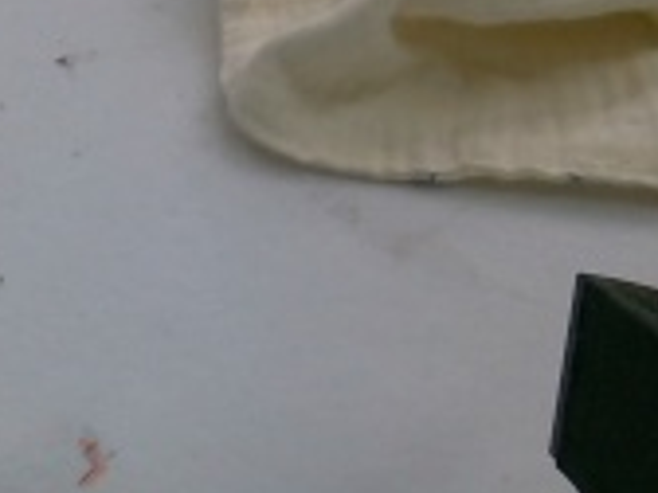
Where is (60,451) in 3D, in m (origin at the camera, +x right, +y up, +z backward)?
(-0.054, -0.042, -0.165)

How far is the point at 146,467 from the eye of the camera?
0.166 meters

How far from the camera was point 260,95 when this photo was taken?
239mm

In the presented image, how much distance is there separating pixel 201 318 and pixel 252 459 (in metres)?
0.038

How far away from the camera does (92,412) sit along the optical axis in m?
0.173

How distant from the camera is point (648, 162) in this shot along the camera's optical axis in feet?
0.800

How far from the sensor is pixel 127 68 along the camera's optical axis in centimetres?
25.5

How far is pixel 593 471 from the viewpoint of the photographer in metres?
0.102

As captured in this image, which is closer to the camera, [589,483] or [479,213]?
[589,483]

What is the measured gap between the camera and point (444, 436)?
0.598 feet

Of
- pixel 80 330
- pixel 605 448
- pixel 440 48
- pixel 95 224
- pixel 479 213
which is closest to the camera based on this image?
pixel 605 448

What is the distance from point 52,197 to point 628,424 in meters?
0.160

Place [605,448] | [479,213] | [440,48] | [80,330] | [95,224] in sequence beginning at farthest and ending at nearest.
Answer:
[440,48]
[479,213]
[95,224]
[80,330]
[605,448]

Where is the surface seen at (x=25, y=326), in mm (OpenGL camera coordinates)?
(-69, -18, -185)

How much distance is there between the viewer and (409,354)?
195 mm

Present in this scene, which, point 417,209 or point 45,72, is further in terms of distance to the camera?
point 45,72

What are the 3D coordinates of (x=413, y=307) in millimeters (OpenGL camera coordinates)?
(19, -14, -205)

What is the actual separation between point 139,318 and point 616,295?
118 mm

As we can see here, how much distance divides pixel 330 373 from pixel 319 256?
0.035 meters

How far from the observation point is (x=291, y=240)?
21.4 cm

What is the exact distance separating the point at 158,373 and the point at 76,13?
146mm

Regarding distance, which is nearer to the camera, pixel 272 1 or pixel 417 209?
pixel 417 209
